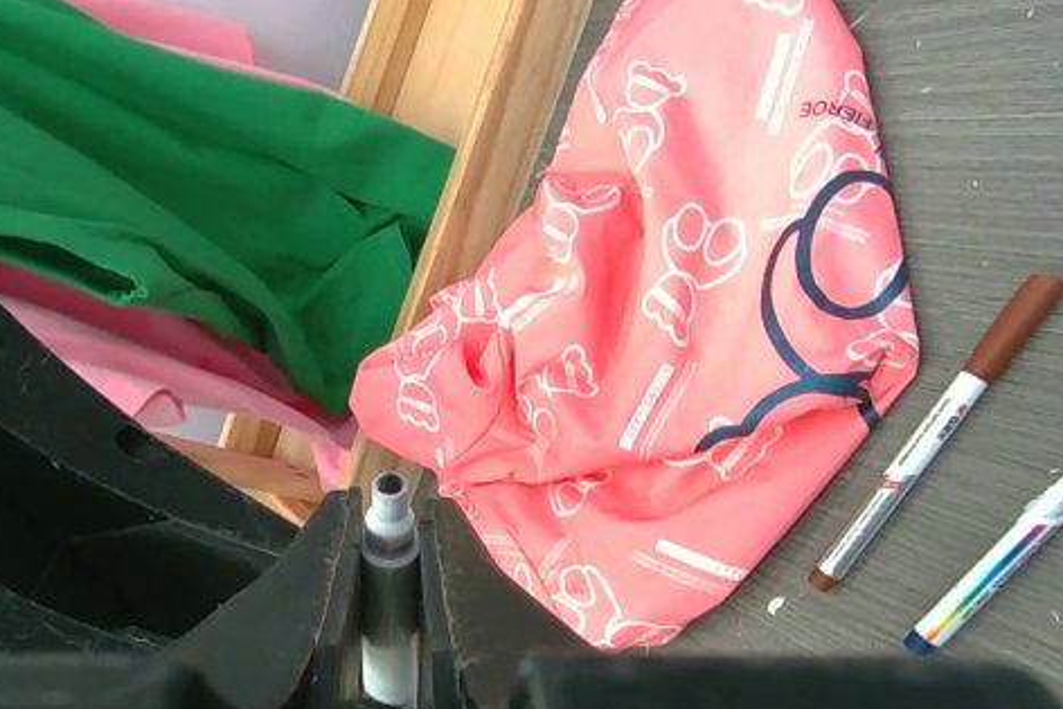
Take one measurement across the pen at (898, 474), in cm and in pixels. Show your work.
Physical size: about 14.1 cm
Opposite edges: (813, 585), (1051, 277)
Size in pixels = sqrt((1051 - 813)^2 + (585 - 277)^2) = 389 px
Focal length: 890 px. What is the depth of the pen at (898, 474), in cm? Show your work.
Depth = focal length * physical size / size in pixels = 890 * 14.1 / 389 = 32.3 cm
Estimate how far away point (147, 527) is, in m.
0.163
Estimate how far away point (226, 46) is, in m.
0.694
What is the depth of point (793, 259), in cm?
36.8
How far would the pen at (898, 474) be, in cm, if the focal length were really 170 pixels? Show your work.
Depth = focal length * physical size / size in pixels = 170 * 14.1 / 389 = 6.2 cm
